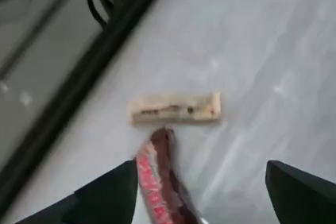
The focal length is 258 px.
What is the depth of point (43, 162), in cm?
22.8
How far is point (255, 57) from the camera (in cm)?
22.4
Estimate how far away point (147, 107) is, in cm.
20.7
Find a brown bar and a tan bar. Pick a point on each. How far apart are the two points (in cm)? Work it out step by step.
Brown bar: at (165, 205), depth ≈ 17.4 cm
Tan bar: at (176, 109), depth ≈ 20.4 cm
Difference across the image ≈ 6.8 cm
Depth difference = 20.4 - 17.4 = 3.0 cm
Distance = sqrt(difference across the image^2 + depth difference^2) = sqrt(6.8^2 + 3.0^2) = 7.4 cm
